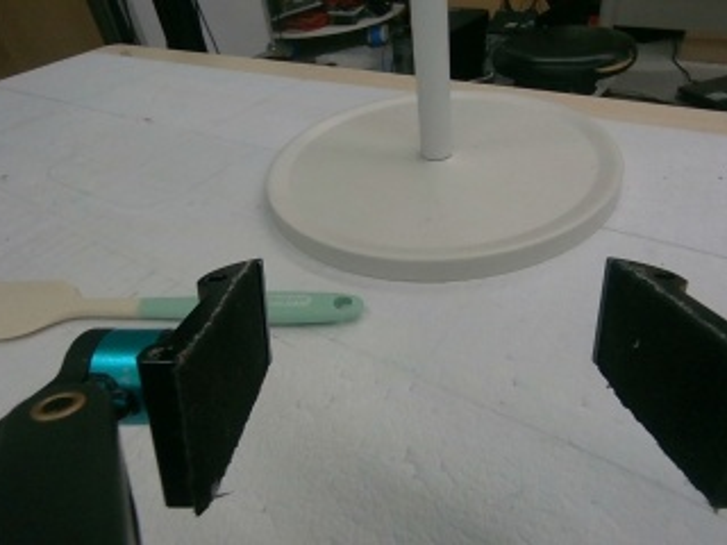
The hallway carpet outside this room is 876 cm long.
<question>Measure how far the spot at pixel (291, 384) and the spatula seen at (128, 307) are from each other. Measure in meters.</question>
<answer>Roughly 0.097 metres.</answer>
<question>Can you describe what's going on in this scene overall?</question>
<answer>A gripper with two dark fingers is open over a table with a white surface. A kitchen utensil lies on the left, and a pale round base with an upright pole stands further back. Behind the table there is a black round seat and some clutter.</answer>
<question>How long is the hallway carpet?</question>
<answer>The hallway carpet is 876 cm long.</answer>
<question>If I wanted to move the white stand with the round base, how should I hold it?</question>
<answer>Grip the pole and support the base.</answer>
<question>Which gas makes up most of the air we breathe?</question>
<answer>Nitrogen</answer>
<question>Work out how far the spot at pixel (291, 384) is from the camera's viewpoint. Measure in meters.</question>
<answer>Roughly 0.190 metres.</answer>
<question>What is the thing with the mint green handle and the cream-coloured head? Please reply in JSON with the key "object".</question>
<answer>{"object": "spatula"}</answer>
